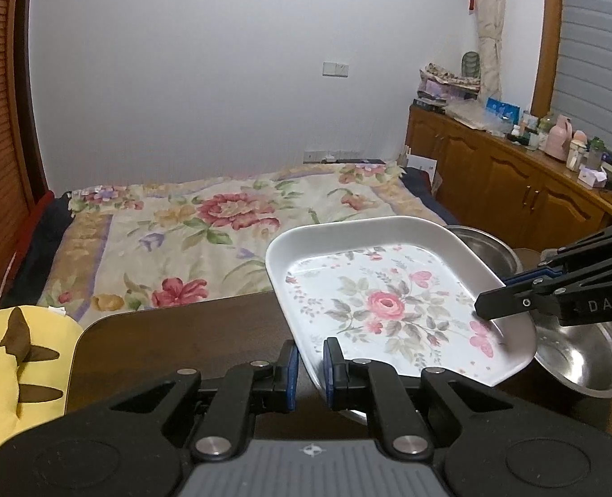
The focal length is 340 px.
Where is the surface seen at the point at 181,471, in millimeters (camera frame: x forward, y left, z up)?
(49, 24, -41)

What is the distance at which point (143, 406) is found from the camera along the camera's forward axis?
0.247 feet

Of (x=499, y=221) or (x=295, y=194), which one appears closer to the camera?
(x=295, y=194)

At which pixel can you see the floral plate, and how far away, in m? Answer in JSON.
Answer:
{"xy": [395, 306], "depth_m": 0.201}

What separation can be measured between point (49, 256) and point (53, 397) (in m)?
0.598

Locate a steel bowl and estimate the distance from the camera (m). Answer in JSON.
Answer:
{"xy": [590, 358], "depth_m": 0.260}

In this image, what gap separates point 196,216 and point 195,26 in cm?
128.3

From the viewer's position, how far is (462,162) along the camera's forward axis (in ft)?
5.851

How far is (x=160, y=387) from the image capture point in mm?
82

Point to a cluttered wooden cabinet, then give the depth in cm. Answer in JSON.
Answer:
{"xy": [513, 173], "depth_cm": 141.2}

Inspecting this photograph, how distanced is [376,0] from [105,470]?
2.400 meters

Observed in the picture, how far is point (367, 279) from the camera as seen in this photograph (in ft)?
0.717

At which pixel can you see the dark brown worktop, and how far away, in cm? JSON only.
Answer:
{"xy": [185, 340], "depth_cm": 30.6}

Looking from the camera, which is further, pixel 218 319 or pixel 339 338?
pixel 218 319

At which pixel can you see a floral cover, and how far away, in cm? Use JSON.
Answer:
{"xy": [221, 227], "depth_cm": 100.1}

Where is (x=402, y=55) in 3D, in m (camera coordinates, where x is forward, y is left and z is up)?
(1.970, -0.651, 1.342)

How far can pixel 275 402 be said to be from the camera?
0.096 metres

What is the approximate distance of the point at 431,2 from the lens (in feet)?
5.782

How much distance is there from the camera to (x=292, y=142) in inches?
83.44

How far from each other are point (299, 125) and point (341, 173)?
836 mm

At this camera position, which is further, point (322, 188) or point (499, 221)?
point (499, 221)

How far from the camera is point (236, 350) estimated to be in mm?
302
